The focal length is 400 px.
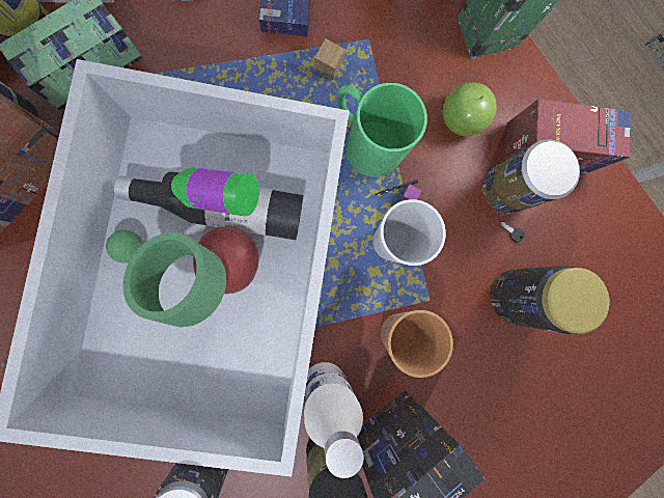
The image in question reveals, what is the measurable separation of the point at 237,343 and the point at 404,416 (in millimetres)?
233

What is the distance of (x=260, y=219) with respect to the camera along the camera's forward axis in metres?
0.499

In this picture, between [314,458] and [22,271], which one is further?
[22,271]

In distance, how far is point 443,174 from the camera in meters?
0.588

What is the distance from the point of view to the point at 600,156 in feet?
1.747

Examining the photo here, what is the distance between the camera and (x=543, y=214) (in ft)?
1.956

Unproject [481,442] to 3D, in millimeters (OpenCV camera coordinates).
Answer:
(208, 269, 560)

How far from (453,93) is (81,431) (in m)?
0.598

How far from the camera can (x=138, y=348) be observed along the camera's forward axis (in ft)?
1.729

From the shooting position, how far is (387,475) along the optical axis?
1.314 ft

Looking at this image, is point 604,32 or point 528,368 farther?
point 604,32

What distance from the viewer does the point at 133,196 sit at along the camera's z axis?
19.81 inches

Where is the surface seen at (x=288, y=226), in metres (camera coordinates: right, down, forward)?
(-0.054, -0.028, 0.503)

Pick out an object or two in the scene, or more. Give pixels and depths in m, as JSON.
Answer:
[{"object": "jar", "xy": [551, 299], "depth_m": 0.446}, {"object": "bottle", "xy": [333, 418], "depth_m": 0.367}, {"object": "box", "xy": [575, 129], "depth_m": 0.524}]

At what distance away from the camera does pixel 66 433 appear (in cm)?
40.9

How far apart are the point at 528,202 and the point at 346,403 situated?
0.340 metres

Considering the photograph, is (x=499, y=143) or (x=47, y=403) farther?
(x=499, y=143)

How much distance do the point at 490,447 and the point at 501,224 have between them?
31.4cm
